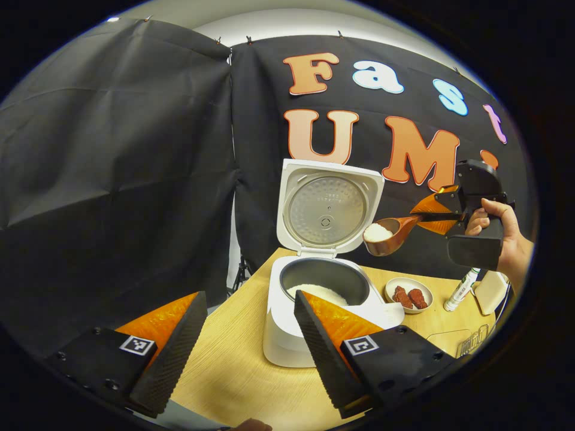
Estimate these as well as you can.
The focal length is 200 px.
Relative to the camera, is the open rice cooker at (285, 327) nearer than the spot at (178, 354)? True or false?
false
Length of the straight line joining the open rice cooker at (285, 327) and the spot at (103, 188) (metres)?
approx. 0.577 m
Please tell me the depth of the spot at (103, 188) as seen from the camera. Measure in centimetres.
approx. 33.7 cm
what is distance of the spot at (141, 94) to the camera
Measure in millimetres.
approx. 355 mm
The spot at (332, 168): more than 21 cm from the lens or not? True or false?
true
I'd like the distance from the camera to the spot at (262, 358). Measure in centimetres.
approx. 28.6 cm
